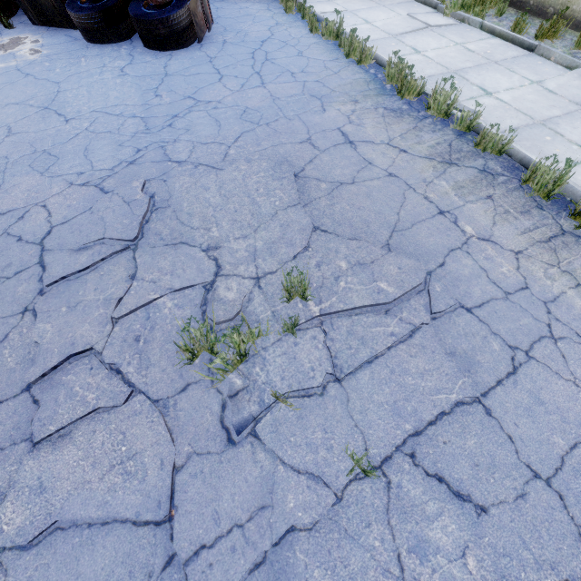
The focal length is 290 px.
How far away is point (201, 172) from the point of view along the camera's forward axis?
392 centimetres

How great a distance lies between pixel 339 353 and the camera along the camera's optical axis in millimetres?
2461

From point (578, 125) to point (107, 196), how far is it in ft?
22.3

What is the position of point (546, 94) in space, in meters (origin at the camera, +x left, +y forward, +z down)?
(-4.34, 4.92, -3.31)

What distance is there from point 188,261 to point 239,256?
54 cm

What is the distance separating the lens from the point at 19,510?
1.91 m

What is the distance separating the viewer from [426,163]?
393 cm

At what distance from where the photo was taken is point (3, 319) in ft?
8.99

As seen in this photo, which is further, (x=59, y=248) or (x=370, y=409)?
(x=59, y=248)

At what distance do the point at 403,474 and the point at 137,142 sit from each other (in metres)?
5.20

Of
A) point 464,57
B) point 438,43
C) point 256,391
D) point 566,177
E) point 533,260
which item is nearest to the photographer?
point 256,391

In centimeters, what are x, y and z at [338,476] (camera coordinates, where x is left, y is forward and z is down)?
(-33, 199, 127)

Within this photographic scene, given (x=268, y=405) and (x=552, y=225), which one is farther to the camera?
(x=552, y=225)

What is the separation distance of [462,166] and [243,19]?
23.2 ft

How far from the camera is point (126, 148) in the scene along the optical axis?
425cm

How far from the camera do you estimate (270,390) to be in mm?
2305

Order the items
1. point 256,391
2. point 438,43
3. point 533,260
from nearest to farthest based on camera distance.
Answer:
point 256,391
point 533,260
point 438,43

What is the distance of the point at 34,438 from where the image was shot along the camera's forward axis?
2.15 m

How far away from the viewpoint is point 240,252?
3135 mm

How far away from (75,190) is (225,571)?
431 centimetres

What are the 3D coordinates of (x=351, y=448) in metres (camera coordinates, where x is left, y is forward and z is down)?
(-0.44, 2.08, 1.13)

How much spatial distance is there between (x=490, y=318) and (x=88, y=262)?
4006 mm

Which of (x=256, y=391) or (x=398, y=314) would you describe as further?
(x=398, y=314)
